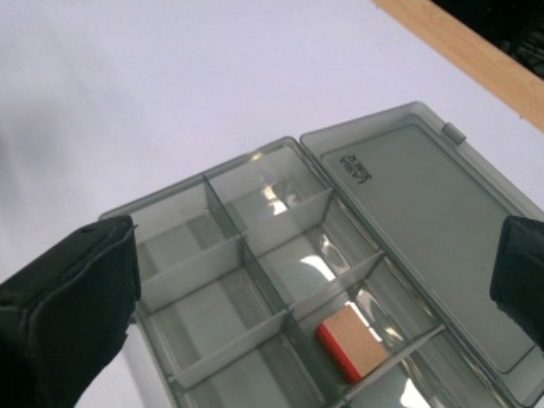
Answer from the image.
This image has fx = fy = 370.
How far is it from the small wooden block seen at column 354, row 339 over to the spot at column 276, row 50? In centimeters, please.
Best guess: 27.9 centimeters.

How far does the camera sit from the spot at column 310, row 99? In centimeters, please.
I'd say 32.6 centimeters.

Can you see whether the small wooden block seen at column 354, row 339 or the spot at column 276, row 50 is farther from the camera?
The spot at column 276, row 50 is more distant.

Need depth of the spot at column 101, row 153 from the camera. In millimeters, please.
Maybe 282 millimeters.

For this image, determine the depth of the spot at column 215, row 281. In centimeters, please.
Depth: 23.1 centimeters.

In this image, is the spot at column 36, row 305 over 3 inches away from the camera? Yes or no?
No.

